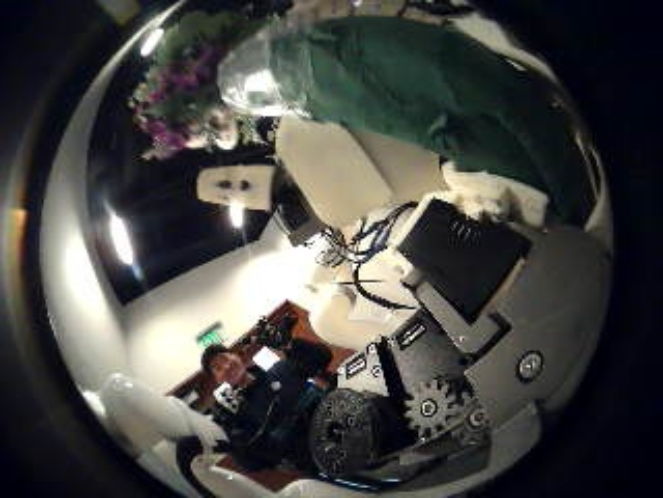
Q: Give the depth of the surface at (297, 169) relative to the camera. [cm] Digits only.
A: 8.5
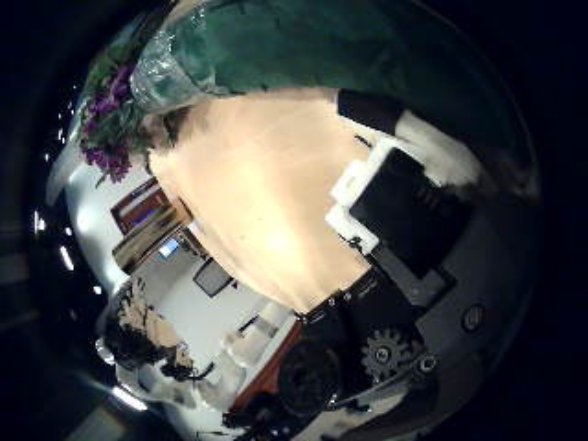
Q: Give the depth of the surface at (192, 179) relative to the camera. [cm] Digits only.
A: 21.9
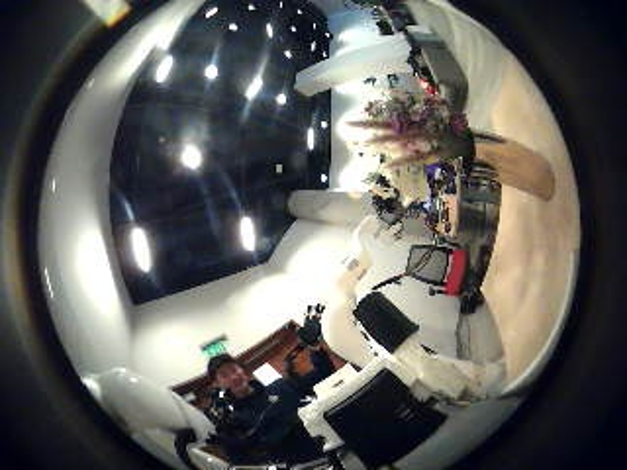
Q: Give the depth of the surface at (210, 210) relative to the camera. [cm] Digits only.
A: 231.9
